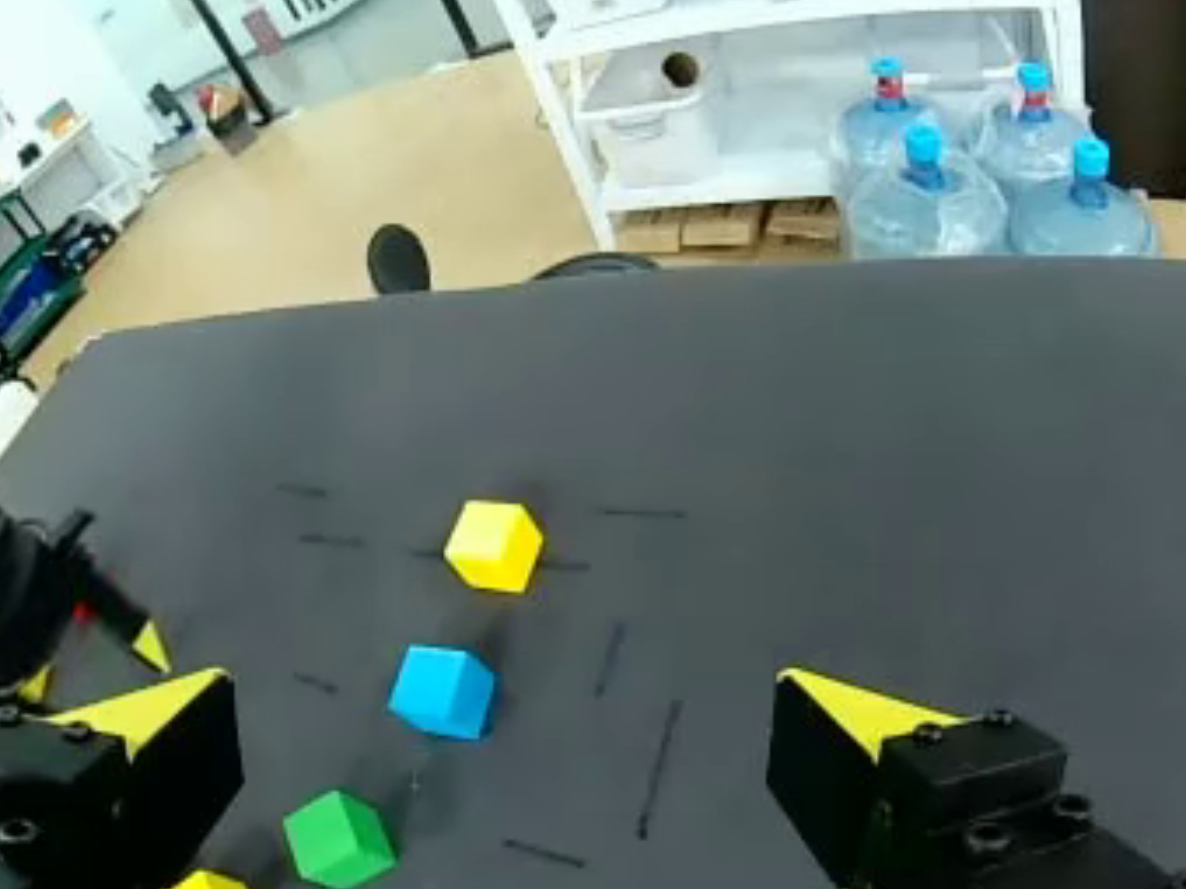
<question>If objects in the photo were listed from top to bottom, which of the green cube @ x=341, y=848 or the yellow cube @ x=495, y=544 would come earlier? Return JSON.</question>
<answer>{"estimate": "the yellow cube"}</answer>
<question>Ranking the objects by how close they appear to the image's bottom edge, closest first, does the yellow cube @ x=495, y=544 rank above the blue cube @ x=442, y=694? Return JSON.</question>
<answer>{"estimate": "no"}</answer>
